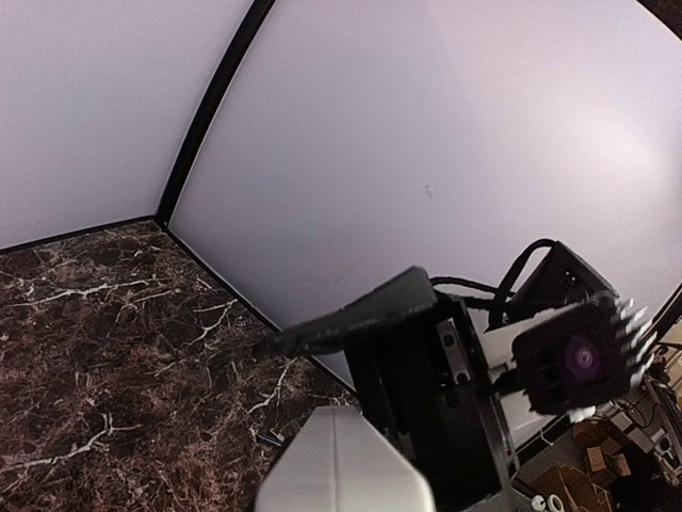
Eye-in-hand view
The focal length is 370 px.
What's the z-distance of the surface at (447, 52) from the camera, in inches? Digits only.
21.8
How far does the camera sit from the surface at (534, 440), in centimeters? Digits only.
62.6
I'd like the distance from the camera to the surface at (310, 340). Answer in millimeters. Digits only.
138
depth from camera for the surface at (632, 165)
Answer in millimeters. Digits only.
467
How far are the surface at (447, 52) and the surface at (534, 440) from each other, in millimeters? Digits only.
781
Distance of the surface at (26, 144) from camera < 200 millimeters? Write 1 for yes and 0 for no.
0
